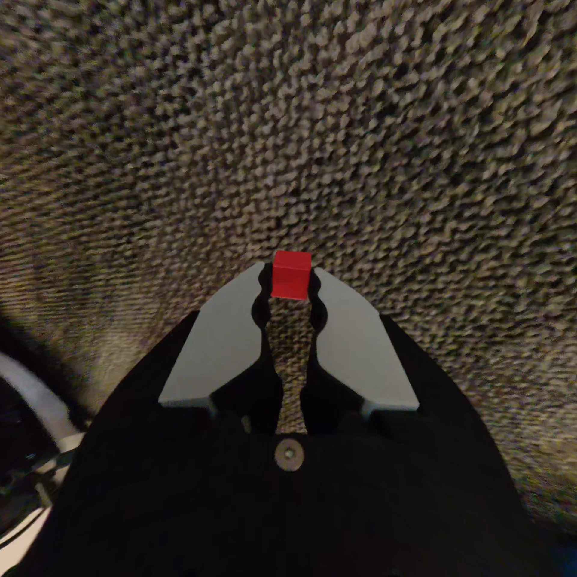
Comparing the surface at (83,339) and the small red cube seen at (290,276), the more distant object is the surface at (83,339).
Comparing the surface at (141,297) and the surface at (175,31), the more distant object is the surface at (141,297).
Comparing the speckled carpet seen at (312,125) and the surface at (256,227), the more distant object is the surface at (256,227).
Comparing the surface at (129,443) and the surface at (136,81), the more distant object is the surface at (136,81).
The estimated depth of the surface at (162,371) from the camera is 70 mm.
